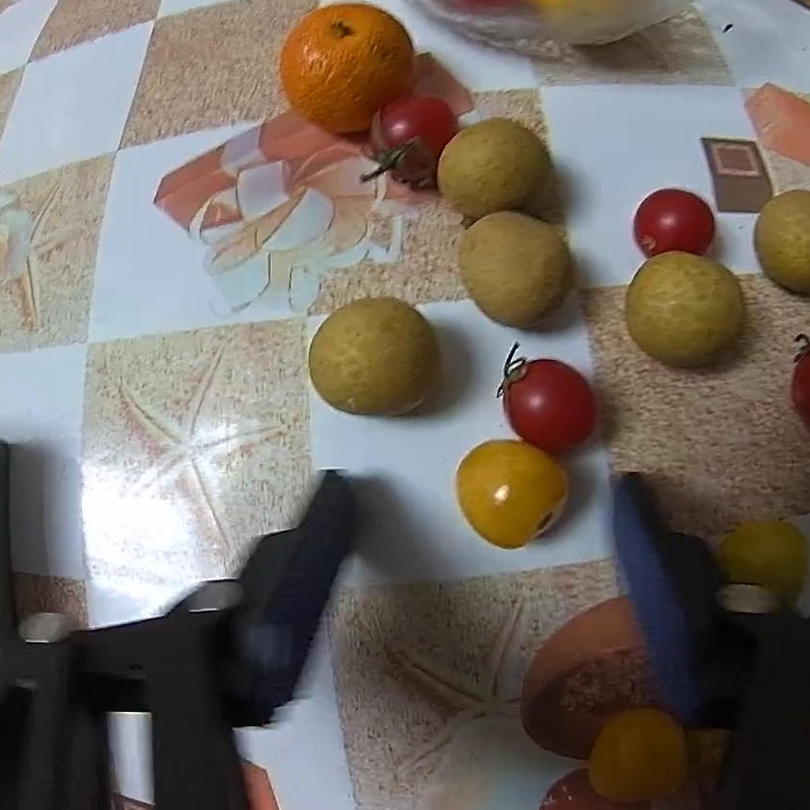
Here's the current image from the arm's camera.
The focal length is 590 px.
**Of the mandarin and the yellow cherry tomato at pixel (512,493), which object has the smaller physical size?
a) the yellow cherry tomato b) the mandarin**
a

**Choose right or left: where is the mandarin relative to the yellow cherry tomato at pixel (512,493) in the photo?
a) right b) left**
b

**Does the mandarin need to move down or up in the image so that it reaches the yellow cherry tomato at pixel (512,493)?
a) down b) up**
a

